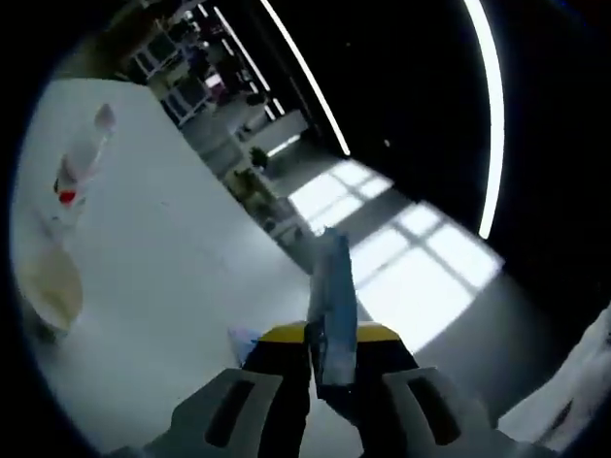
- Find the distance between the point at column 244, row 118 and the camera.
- Looks like 215.4 cm.
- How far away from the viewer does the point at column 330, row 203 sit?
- Looks like 391.8 cm.
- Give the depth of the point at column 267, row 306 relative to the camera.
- 60.0 cm, roughly.
